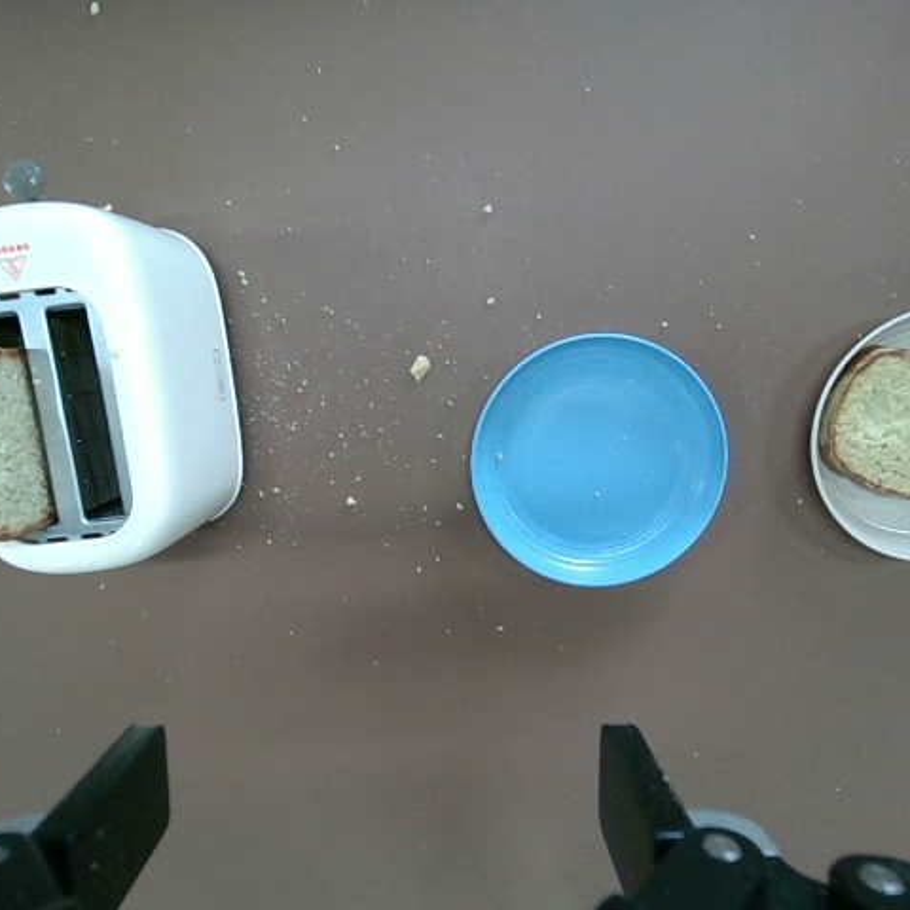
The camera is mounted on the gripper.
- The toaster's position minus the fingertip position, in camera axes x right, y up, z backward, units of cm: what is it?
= [-17.6, 15.7, -25.5]
